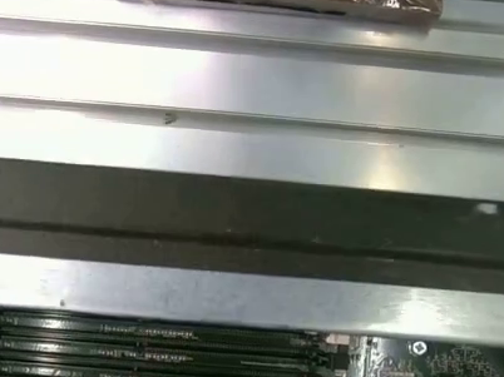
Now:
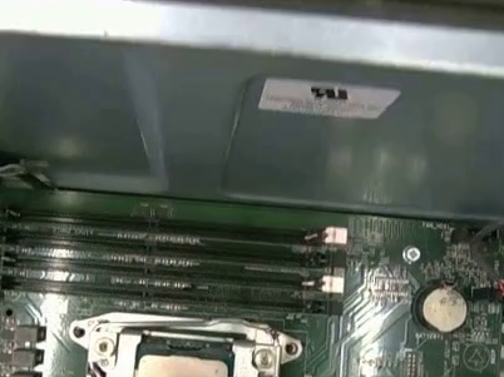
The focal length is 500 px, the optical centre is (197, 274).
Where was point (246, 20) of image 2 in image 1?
[235, 287]
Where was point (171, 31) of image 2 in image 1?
[143, 302]
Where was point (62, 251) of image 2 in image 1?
[46, 345]
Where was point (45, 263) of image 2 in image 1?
[29, 359]
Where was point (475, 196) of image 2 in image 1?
hidden
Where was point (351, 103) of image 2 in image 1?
hidden
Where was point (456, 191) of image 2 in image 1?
hidden
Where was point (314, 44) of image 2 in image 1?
[317, 314]
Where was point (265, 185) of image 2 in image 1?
hidden
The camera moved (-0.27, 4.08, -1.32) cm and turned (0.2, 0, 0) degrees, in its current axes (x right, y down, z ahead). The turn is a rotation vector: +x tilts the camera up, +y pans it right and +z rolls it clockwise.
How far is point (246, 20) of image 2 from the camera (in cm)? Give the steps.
In image 1: (235, 287)
Lens distortion: small
Corrected for the turn = (235, 287) rotated by (-0.2, 0, 0) degrees = (235, 289)
Disparity in y = 289 − 20 = 269 px
Pixels from centre = 289 − 274 = 15 px
Depth = (focal length × move down − pixels from centre × move ahead) ÷ disparity = (500 × 4.08 − 15 × (-1.32)) ÷ 269 = (2040 − (-19.8)) ÷ 269 = 2059.8 ÷ 269 = 7.7 cm
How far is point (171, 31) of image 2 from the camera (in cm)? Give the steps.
In image 1: (143, 302)
Lens distortion: small
Corrected for the turn = (143, 302) rotated by (-0.2, 0, 0) degrees = (143, 304)
Disparity in y = 304 − 31 = 273 px
Pixels from centre = 304 − 274 = 30 px
Depth = (focal length × move down − pixels from centre × move ahead) ÷ disparity = (500 × 4.08 − 30 × (-1.32)) ÷ 273 = (2040 − (-39.6)) ÷ 273 = 2079.6 ÷ 273 = 7.6 cm
